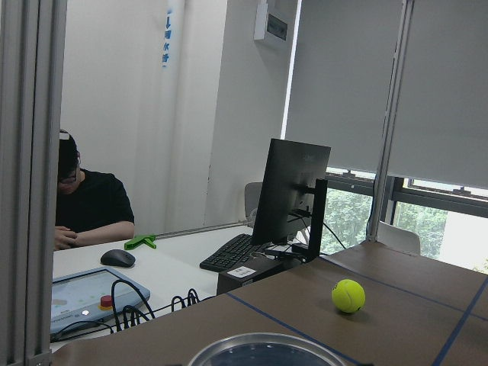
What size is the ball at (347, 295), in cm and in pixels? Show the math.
True span ≈ 6.7 cm
Opposite edges: (337, 307), (359, 284)
Apparent span = sqrt((359 - 337)^2 + (307 - 284)^2) = 32 px
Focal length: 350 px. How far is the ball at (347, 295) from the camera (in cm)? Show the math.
Depth = focal length * true span / apparent span = 350 * 6.7 / 32 = 73.3 cm
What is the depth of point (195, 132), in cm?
245.9
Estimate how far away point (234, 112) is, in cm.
250.4
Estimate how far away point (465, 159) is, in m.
2.203
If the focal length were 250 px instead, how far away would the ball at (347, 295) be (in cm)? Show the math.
Depth = focal length * true span / apparent span = 250 * 6.7 / 32 = 52.3 cm
